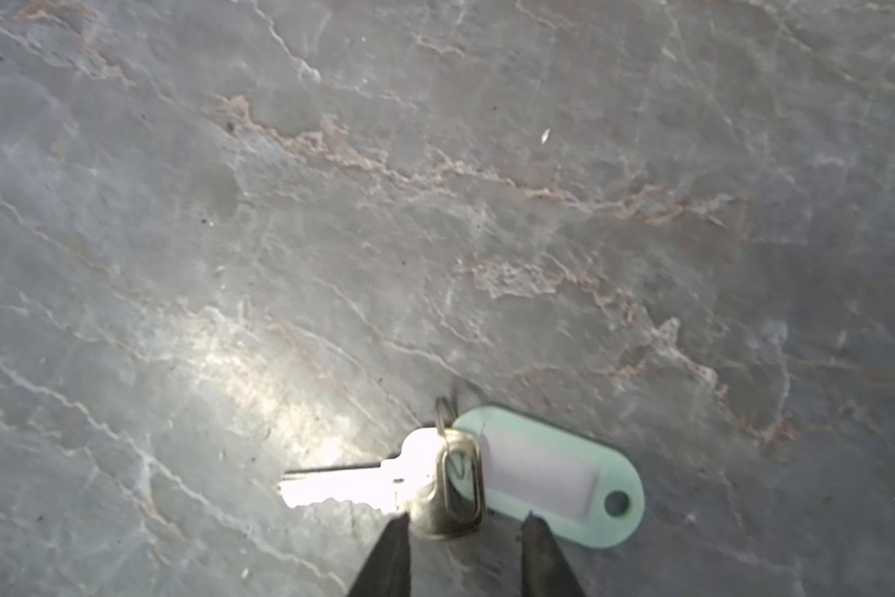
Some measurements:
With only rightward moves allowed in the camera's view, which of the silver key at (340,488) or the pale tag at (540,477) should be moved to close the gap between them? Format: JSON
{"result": "the silver key"}
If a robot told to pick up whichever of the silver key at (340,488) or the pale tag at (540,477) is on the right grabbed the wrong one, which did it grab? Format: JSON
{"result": "the silver key"}
